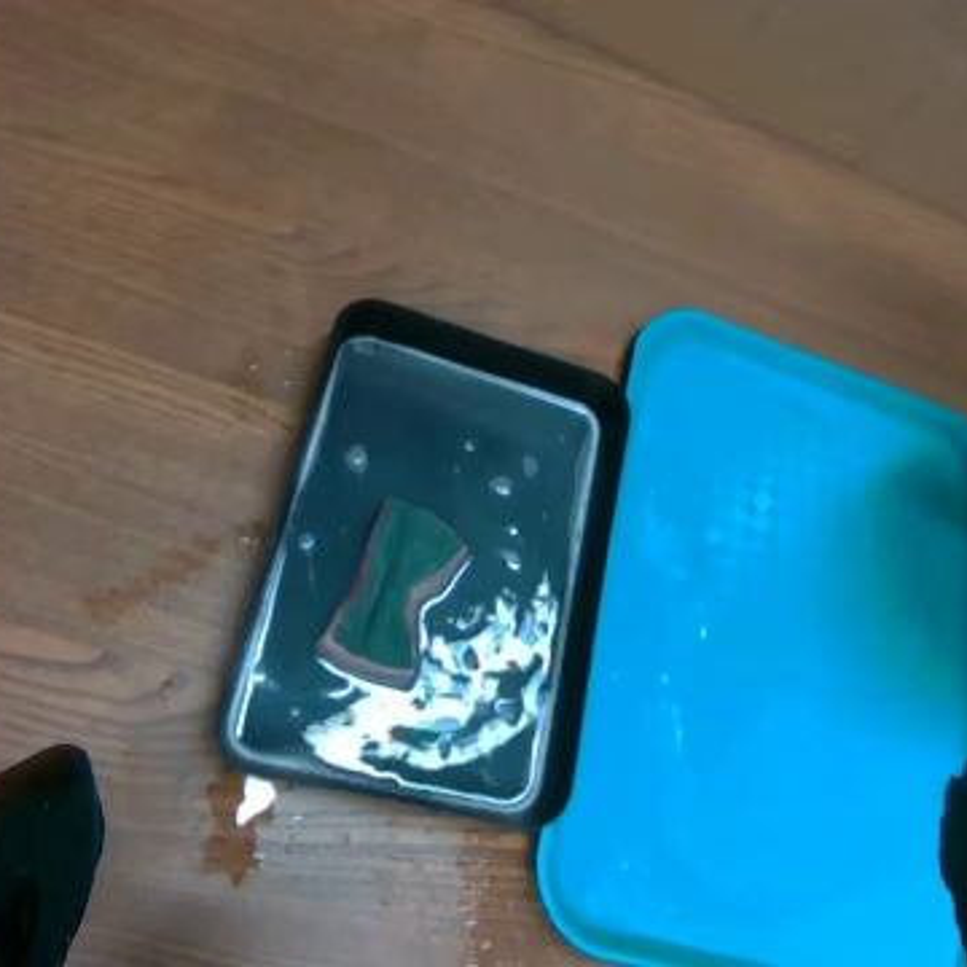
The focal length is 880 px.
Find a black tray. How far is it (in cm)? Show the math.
Position in the image: (471, 428)
Edges: (388, 793), (480, 337)
Apparent size = sqrt((480 - 388)^2 + (793 - 337)^2) = 465 px
Actual size ≈ 26.8 cm
Distance from the camera = focal length * actual size / apparent size = 880 * 26.8 / 465 = 50.7 cm
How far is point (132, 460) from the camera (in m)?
0.479
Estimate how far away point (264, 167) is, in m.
0.562
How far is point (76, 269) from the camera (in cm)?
50.3
